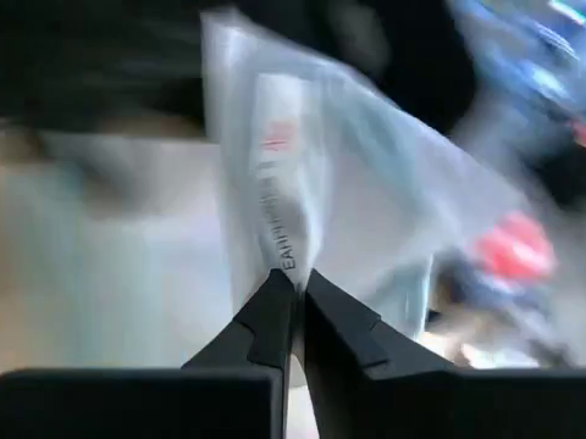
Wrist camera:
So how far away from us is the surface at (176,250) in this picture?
The depth is 331 mm.
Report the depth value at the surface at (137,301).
295 mm or so.
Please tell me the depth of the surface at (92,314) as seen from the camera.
Looks like 274 mm.
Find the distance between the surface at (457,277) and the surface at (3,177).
My estimate is 499 mm.
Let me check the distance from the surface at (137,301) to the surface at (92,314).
The distance is about 34 mm.
